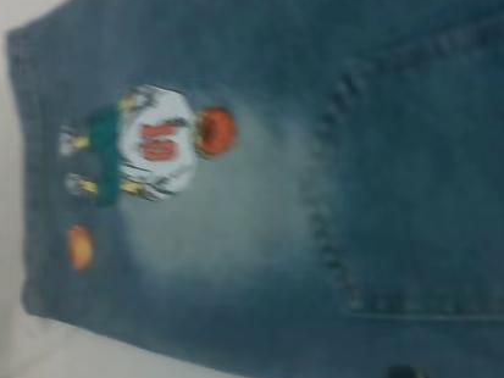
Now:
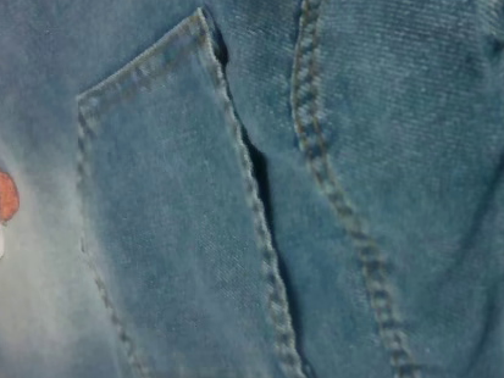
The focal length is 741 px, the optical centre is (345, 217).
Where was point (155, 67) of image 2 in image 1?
[461, 42]
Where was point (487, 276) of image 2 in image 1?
out of view
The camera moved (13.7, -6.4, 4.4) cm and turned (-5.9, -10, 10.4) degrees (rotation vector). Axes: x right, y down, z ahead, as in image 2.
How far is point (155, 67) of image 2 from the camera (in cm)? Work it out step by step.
Same point in image 1: (461, 42)
Lens distortion: small
Corrected for the turn = (461, 42) rotated by (5.9, 10, -10.4) degrees = (560, -82)
Disparity in x = 560 - 155 = 405 px
Pixels from centre = 560 - 345 = 215 px
Depth = (focal length × move right - pixels from centre × move ahead) / disparity = (741 × 13.7 - 215 × 4.4) / 405 = (10151.7 - 946) / 405 = 9205.7 / 405 = 22.7 cm
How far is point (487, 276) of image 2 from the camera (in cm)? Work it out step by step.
Same point in image 1: out of view, so can't triangulate
Depth by eye ≈ 16.3 cm
